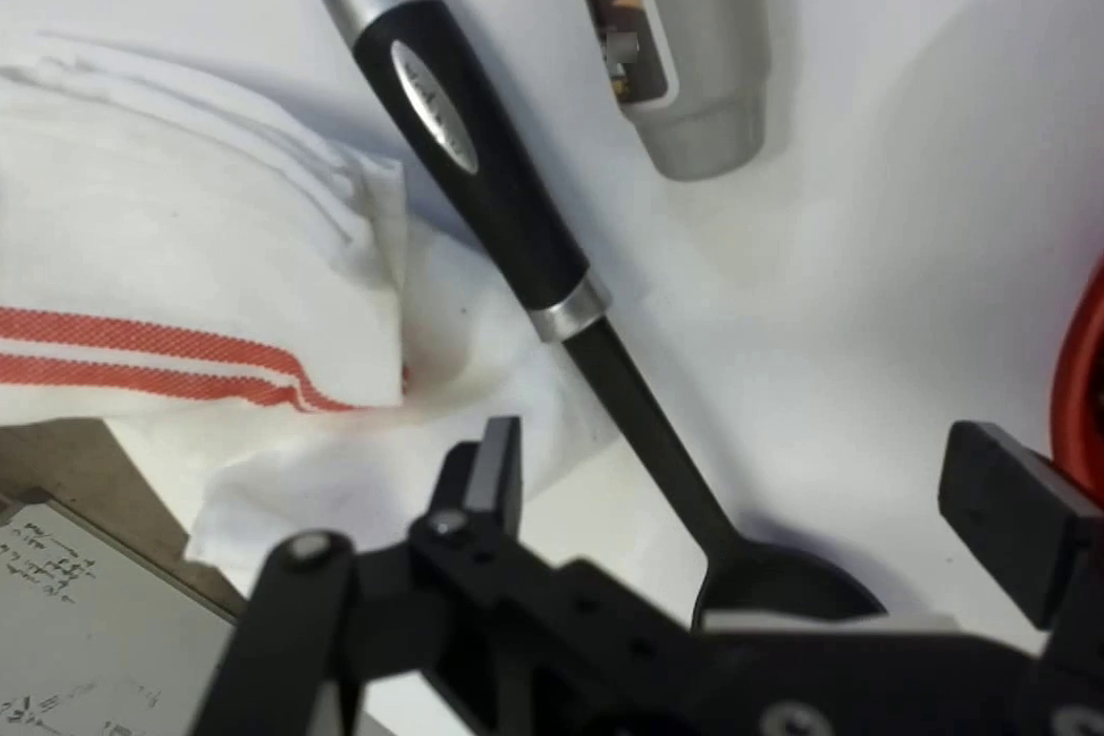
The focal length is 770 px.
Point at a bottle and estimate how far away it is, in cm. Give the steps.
Pixel: (703, 80)
Endpoints: (611, 80), (768, 80)
Size in pixels = 768 − 611 = 157 px
True size ≈ 4.0 cm
Depth = focal length × true size / size in pixels = 770 × 4.0 / 157 = 19.6 cm
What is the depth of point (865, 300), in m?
0.236
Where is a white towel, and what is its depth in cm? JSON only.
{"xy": [174, 232], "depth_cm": 23.0}
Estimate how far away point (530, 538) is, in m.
0.302
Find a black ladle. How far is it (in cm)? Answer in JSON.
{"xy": [478, 158], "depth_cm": 20.6}
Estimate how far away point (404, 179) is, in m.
0.222
